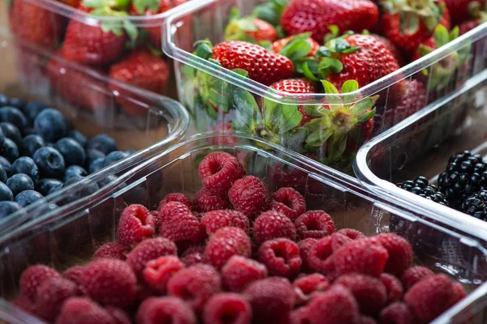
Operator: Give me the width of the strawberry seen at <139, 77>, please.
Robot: 3.3 cm.
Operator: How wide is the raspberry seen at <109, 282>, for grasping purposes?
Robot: 2.0 cm.
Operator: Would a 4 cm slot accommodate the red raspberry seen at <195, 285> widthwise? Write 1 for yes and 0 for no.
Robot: 1
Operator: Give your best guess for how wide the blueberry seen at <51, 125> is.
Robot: 1.6 cm.
